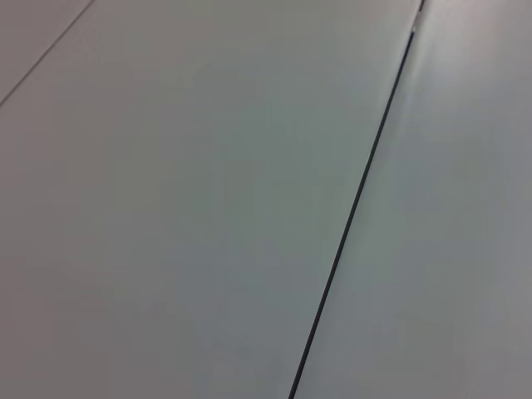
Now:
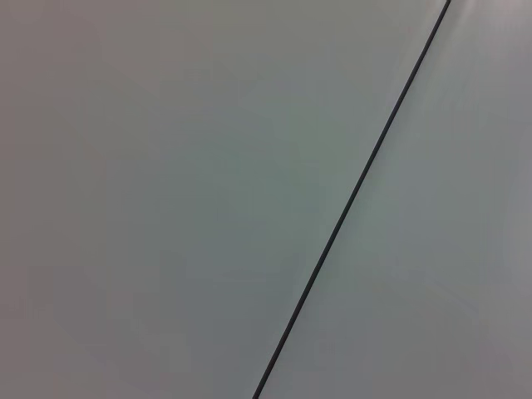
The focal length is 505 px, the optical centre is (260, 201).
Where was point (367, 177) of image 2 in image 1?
[335, 290]
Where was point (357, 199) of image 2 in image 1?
[327, 313]
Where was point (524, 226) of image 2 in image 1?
[487, 326]
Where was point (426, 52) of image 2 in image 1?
[375, 166]
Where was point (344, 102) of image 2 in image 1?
[305, 219]
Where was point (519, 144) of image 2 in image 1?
[470, 246]
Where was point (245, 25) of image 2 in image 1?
[208, 156]
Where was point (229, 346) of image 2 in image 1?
out of view
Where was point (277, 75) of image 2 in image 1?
[241, 199]
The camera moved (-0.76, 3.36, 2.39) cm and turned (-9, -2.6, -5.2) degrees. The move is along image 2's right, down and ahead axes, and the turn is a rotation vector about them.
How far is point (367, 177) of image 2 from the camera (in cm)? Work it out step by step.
Same point in image 1: (335, 290)
Lens distortion: small
Without the rotation = (335, 290) rotated by (9, 2.6, 5.2) degrees = (352, 218)
Disparity in y = 218 − 177 = 41 px
Pixels from centre = 218 − 201 = 17 px
Depth = (focal length × move down − pixels from centre × move ahead) / disparity = (505 × 3.36 − 17 × 2.39) / 41 = (1696.8 − 40.63) / 41 = 1656.17 / 41 = 40.4 cm
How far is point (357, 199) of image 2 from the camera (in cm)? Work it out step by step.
Same point in image 1: (327, 313)
Lens distortion: small
Without the rotation = (327, 313) rotated by (9, 2.6, 5.2) degrees = (342, 239)
Disparity in y = 239 − 199 = 40 px
Pixels from centre = 239 − 201 = 38 px
Depth = (focal length × move down − pixels from centre × move ahead) / disparity = (505 × 3.36 − 38 × 2.39) / 40 = (1696.8 − 90.82) / 40 = 1605.98 / 40 = 40.1 cm
